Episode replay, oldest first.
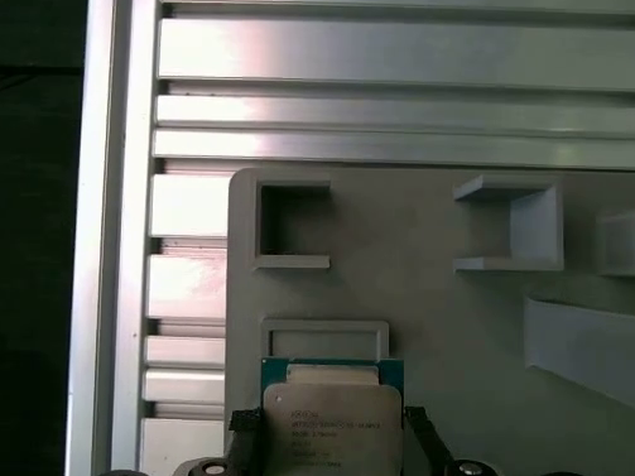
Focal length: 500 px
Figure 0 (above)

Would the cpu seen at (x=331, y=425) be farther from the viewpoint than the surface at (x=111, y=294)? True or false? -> False.
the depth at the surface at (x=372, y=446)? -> Around 152mm.
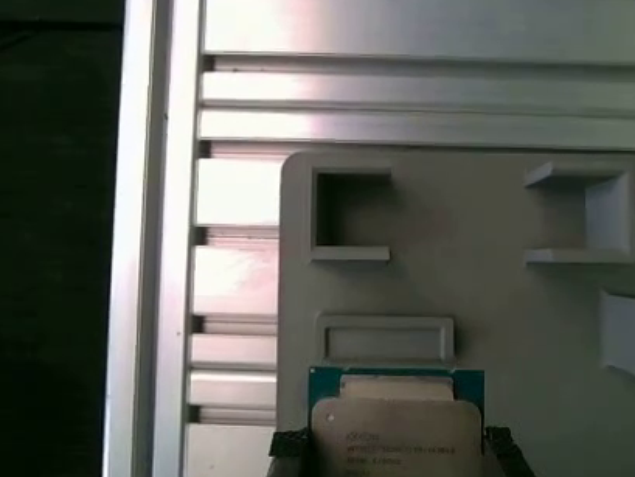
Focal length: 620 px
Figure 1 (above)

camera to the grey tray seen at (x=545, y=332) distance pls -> Around 264mm.
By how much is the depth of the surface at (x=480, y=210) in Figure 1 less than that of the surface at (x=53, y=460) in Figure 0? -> 781mm.
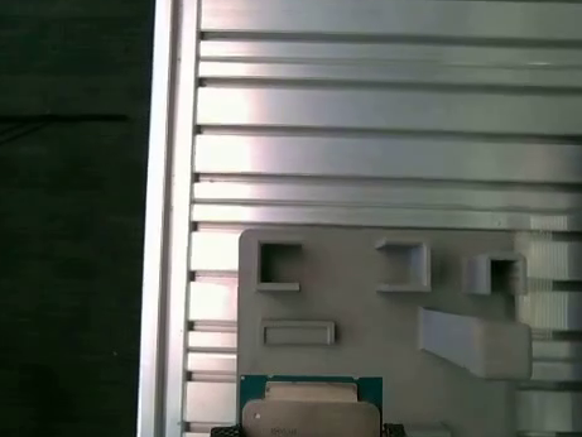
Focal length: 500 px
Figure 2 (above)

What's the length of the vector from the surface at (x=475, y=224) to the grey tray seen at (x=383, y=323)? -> Around 110mm.
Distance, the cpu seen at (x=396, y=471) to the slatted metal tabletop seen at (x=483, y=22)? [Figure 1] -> Around 207mm.
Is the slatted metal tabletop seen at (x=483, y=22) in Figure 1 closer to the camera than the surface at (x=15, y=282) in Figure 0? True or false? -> True.
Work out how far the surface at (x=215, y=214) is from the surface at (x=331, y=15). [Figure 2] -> Around 191mm.
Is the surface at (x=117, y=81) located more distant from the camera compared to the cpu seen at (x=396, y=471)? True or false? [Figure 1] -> True.
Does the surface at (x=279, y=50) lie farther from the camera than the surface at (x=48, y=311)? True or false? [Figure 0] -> False.
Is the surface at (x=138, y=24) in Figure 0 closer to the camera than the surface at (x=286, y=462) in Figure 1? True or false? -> False.
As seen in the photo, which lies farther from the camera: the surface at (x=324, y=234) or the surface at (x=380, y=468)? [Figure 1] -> The surface at (x=324, y=234).
